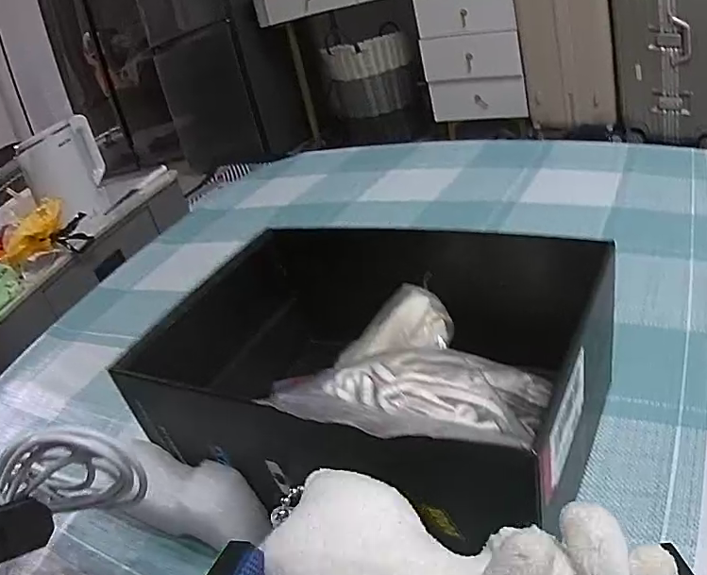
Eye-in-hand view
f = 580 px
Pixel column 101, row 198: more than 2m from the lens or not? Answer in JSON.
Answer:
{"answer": false}
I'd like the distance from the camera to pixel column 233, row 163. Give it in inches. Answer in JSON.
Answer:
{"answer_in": 92.5}
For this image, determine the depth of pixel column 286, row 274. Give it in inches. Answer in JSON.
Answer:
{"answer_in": 11.8}
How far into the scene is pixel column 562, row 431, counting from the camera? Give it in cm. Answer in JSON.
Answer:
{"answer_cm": 15.1}
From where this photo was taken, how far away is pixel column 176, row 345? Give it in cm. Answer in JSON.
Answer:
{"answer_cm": 25.4}
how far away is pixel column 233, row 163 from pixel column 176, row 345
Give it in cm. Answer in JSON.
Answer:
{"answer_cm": 220.6}
